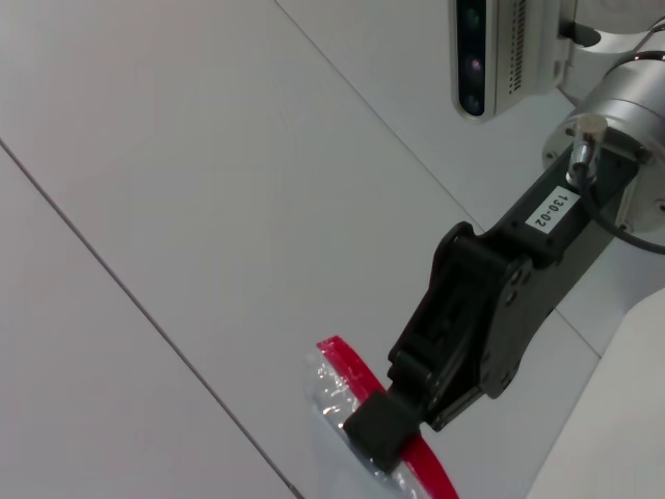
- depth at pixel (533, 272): 8.6in
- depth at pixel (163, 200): 20.1in
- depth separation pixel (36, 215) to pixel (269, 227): 3.6in
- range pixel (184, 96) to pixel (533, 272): 16.7in
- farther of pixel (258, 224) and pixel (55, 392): pixel (258, 224)
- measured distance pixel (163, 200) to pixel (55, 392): 6.7in
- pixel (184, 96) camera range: 22.3in
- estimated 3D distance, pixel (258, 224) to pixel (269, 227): 0.4in
